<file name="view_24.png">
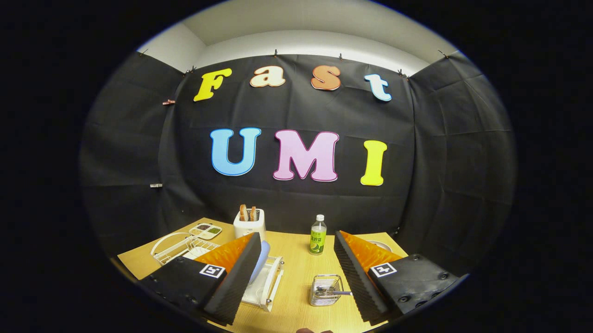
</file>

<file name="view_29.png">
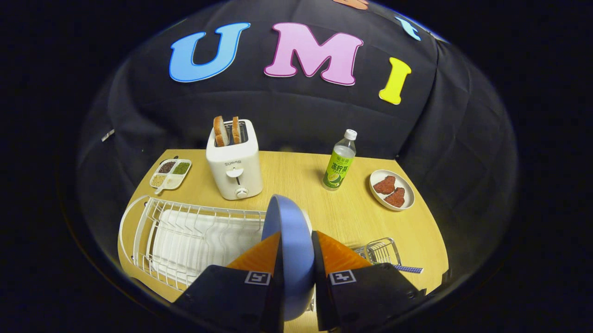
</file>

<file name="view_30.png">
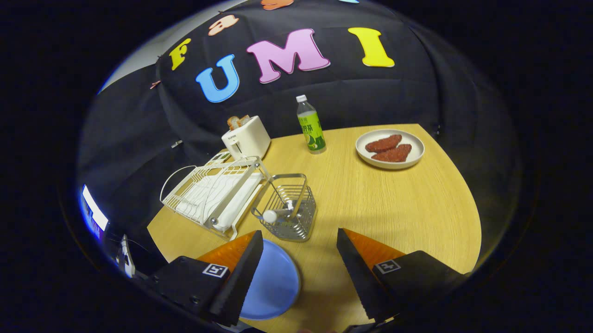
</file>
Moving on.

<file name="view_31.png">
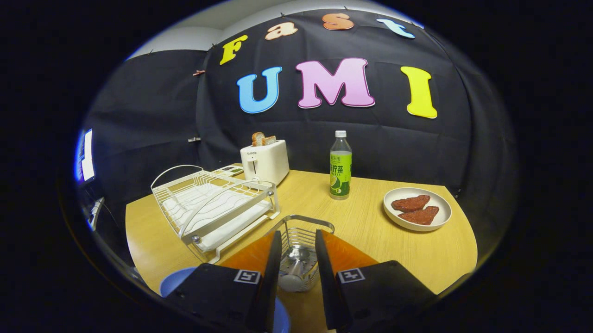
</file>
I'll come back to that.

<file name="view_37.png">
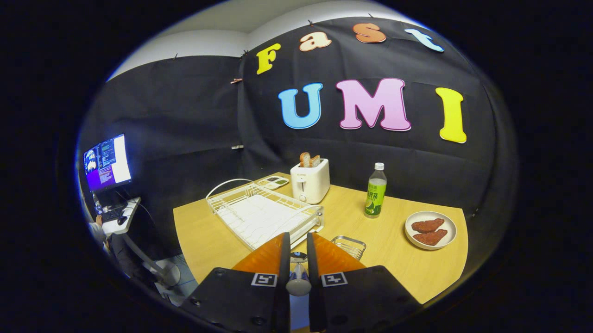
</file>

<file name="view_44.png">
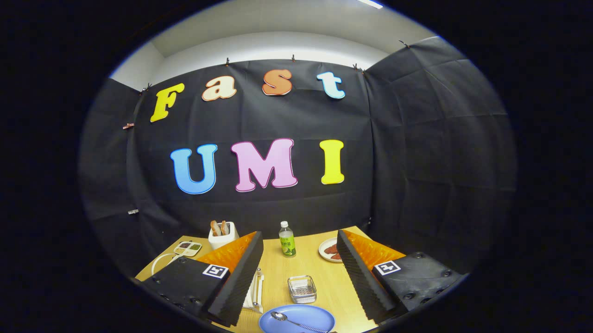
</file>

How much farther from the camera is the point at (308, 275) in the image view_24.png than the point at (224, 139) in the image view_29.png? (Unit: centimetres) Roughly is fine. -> 10 cm
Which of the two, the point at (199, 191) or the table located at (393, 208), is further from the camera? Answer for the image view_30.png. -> the point at (199, 191)
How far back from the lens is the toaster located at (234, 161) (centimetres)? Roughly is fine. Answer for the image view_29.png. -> roughly 28 cm
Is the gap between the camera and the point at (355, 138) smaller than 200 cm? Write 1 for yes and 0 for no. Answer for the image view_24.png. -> 1
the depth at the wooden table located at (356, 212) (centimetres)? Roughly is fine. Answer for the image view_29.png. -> roughly 40 cm
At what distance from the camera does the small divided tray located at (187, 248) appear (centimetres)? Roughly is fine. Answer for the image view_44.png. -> roughly 54 cm
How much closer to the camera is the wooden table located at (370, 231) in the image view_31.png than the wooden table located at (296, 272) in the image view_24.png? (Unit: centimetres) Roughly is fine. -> 15 cm
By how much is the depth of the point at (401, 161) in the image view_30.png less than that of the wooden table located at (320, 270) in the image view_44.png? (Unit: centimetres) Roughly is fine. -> 16 cm
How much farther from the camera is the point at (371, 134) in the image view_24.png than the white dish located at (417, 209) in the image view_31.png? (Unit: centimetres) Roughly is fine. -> 52 cm
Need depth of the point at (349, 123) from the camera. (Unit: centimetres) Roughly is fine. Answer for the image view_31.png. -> roughly 58 cm
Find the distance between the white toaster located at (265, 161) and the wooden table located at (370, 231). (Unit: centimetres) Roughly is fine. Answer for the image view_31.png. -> roughly 37 cm
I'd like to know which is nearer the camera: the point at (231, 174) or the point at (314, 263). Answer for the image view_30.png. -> the point at (314, 263)
